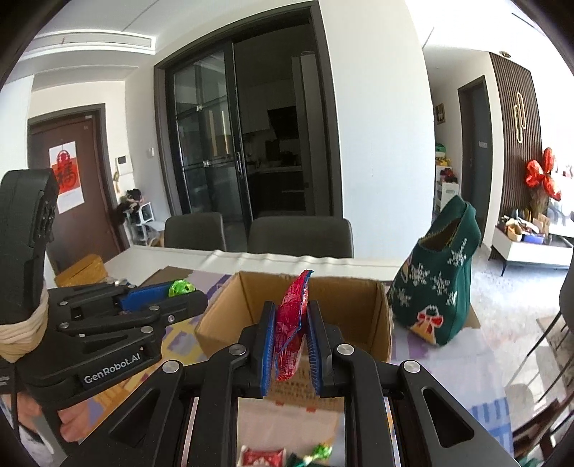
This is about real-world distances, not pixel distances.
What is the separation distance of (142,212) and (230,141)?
3.787ft

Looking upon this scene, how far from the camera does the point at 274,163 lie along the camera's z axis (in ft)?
11.701

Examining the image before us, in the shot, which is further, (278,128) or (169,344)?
(278,128)

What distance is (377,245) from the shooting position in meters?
1.415

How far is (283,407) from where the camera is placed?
274 mm

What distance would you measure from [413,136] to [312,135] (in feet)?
2.276

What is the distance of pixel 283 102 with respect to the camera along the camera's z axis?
118.15 inches

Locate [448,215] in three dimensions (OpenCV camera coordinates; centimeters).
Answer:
(27.7, -5.6, 31.1)

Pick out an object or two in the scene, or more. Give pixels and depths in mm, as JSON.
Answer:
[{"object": "red snack packet", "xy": [292, 326], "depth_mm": 108}, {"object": "box", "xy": [353, 311], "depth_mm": 336}]

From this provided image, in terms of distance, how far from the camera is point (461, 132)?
218.5cm

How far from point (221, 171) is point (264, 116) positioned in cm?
216.4

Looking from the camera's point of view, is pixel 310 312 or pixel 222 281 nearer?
pixel 310 312

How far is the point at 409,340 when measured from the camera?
0.357 metres

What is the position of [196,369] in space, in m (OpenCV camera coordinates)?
(-0.036, 0.046, 0.069)

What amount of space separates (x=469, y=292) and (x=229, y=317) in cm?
43.8

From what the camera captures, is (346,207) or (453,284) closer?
(453,284)

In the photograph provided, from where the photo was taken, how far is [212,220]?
949mm

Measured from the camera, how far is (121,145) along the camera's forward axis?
5.394 feet
